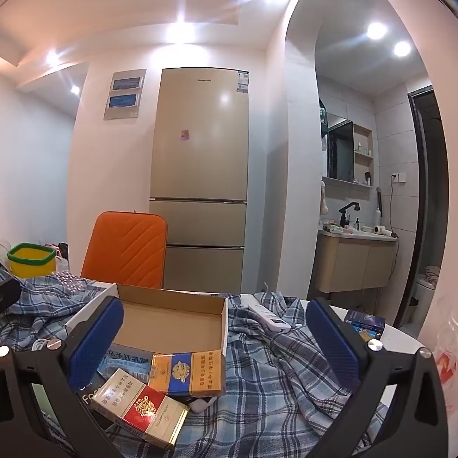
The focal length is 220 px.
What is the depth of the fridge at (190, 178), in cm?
118.2
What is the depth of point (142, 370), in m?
0.217
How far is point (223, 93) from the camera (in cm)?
104.6
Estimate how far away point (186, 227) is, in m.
1.153
